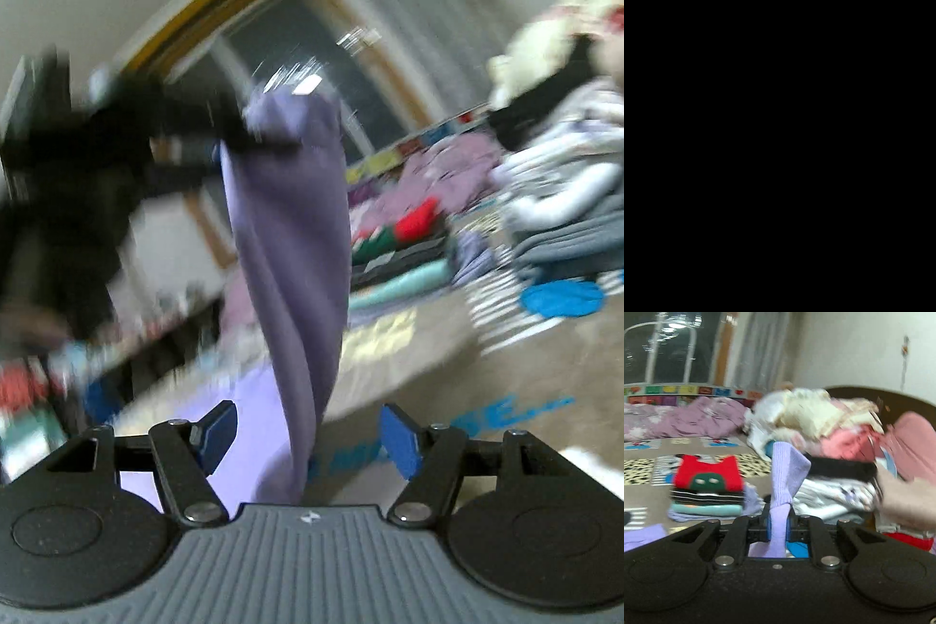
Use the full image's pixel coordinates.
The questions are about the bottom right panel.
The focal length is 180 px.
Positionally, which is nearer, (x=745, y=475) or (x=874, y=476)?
(x=874, y=476)

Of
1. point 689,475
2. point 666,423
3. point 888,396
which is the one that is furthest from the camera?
point 666,423

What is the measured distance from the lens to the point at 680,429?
119.3 centimetres

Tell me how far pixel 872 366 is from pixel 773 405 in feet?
2.665

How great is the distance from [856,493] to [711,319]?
1.957 meters

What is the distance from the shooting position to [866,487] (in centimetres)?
42.9

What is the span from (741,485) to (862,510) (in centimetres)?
33.3

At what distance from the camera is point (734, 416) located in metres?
1.402

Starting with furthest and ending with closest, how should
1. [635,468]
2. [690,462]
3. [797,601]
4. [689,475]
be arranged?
[635,468] → [690,462] → [689,475] → [797,601]

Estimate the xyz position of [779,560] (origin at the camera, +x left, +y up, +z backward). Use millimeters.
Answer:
(0, -35, -62)

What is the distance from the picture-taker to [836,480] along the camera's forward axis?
1.548 ft

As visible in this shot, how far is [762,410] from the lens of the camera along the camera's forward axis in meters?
1.156

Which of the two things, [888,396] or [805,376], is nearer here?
[888,396]

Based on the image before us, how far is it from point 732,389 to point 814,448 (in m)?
1.274

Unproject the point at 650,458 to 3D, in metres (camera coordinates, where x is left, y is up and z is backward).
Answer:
(0.670, 0.049, -0.759)

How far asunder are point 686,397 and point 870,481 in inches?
64.59

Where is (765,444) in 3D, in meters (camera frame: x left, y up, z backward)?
(0.084, 0.136, -1.036)

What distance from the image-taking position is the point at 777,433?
0.986m

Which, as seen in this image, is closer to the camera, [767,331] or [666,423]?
[666,423]

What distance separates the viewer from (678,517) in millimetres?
430

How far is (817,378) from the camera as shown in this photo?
152.5 cm

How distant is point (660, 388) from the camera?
124.5cm

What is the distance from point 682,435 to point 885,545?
140.8 centimetres
